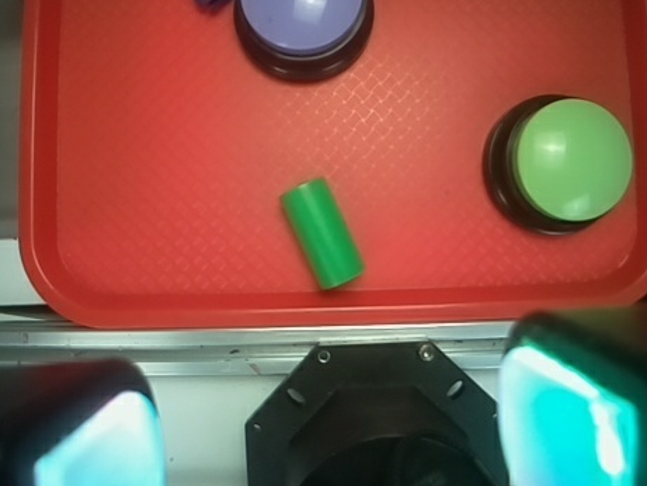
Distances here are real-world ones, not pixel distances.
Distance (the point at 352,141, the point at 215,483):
23.2 cm
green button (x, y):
570,162
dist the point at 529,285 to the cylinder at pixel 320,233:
13.9 cm
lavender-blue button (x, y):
303,3
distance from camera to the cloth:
cloth not visible
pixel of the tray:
121,156
